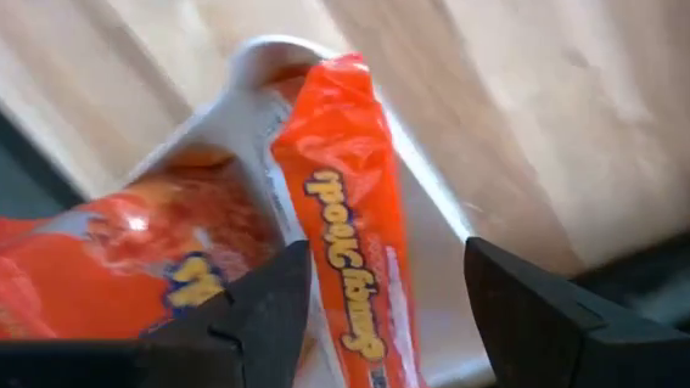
please estimate depth for the surface at [80, 139]
(in inches) Leave out the unit.
Answer:
9
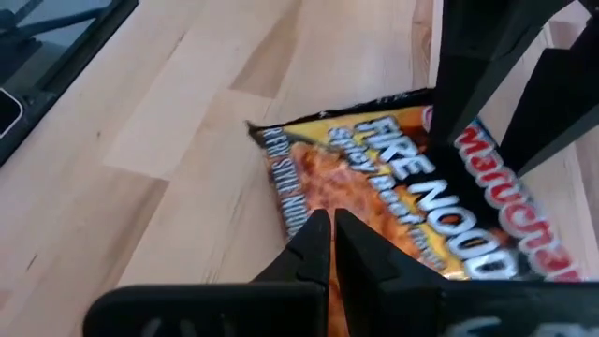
please estimate depth for the surface at [389, 68]
(in inches) Leave out the unit.
Answer:
8
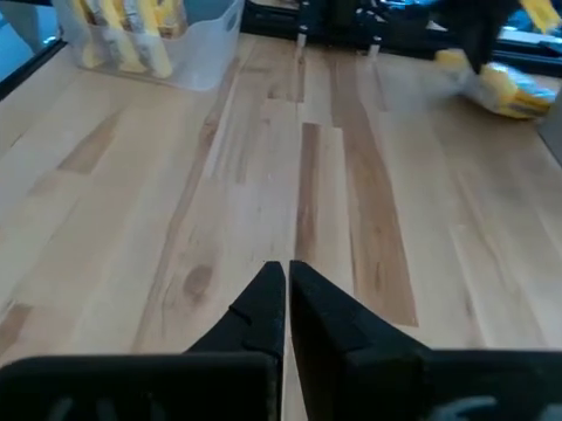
please estimate depth for the surface at [121, 260]
(in inches) Leave out the unit.
Answer:
10
